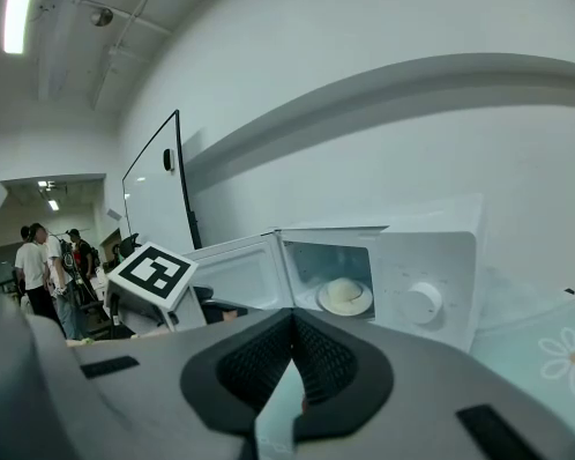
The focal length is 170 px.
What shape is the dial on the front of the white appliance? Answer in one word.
Round

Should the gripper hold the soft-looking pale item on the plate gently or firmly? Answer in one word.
Gently

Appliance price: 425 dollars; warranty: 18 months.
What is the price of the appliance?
425 dollars

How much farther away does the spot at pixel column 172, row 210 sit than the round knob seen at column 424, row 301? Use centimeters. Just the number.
72.2

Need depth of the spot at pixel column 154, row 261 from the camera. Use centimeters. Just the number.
15.2

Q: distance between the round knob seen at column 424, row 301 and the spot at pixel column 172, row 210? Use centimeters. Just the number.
106.1

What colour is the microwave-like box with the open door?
White

